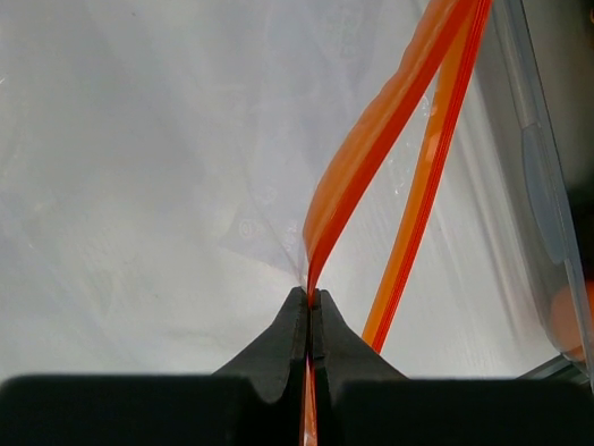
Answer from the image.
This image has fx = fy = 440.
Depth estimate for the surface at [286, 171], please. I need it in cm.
About 30.7 centimeters

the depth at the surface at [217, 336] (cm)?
About 32.0 centimeters

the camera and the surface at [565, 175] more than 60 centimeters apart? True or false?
False

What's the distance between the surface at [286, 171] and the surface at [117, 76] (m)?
About 0.118 meters

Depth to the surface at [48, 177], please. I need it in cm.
About 27.4 centimeters

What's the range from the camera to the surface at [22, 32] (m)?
About 0.257 meters

